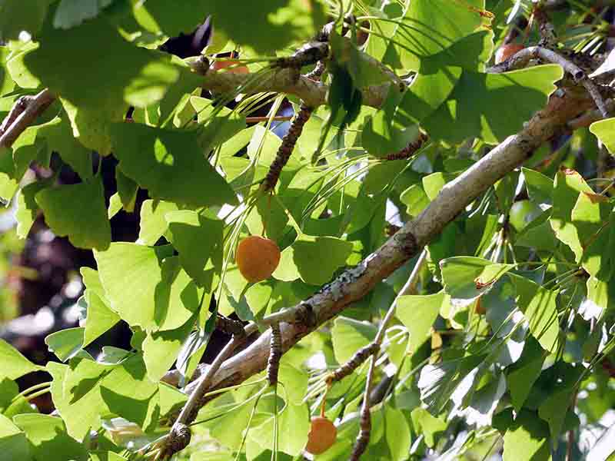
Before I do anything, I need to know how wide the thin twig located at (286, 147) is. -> 0.7 cm
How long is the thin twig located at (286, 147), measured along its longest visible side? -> 5.2 cm
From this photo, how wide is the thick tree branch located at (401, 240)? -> 1.7 cm
